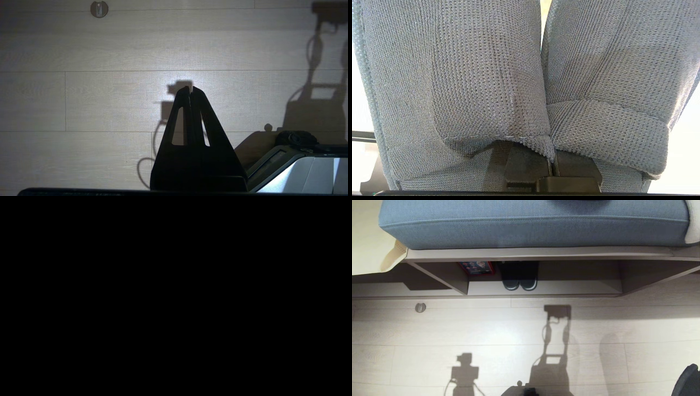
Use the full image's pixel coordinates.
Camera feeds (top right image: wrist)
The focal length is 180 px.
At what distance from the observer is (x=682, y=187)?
57.1 centimetres

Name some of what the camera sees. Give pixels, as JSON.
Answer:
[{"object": "slippers", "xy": [487, 82]}]

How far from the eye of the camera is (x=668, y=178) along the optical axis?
0.572 meters

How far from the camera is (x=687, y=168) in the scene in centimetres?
57.1
